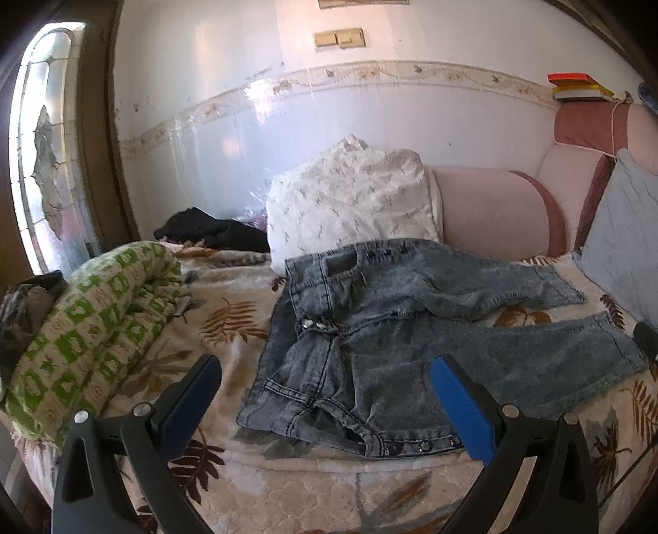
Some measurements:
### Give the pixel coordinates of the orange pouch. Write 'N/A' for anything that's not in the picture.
N/A

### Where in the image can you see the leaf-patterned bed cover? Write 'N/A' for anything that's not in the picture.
(230, 321)

